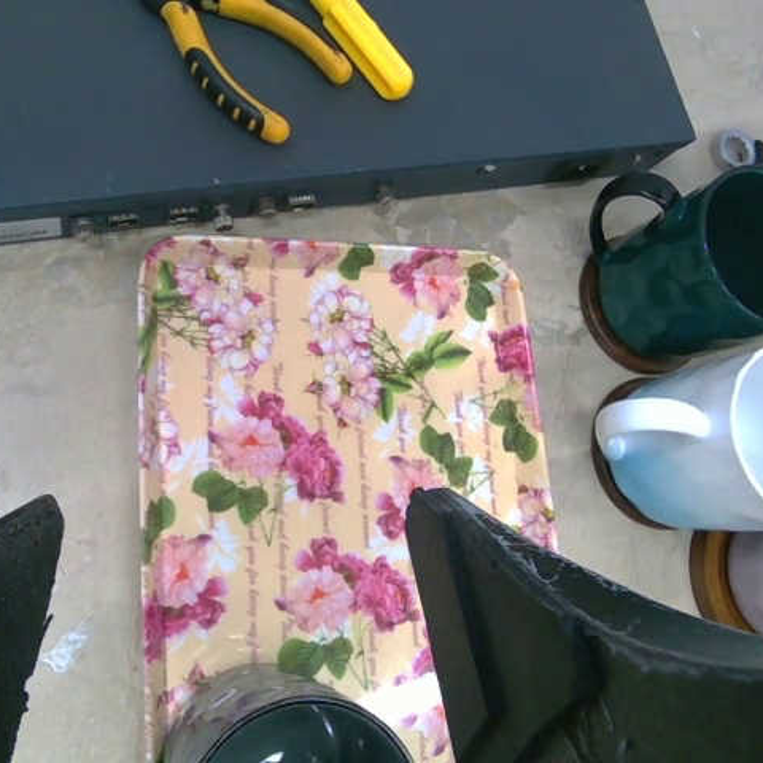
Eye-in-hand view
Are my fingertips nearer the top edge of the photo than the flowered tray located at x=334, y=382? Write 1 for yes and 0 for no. 0.
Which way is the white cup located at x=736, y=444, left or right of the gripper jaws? Should be right.
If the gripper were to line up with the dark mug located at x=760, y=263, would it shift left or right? It's right for the dark mug located at x=760, y=263.
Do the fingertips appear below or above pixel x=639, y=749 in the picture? The fingertips appear above pixel x=639, y=749 in the picture.
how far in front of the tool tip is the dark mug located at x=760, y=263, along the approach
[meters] About 0.230 m along the axis.
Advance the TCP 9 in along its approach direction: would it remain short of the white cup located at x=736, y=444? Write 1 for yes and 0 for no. 0
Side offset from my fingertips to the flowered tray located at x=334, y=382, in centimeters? Should be 3.5 cm right.
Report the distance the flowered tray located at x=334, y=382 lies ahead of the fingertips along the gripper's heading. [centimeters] I'd say 16.2 cm.
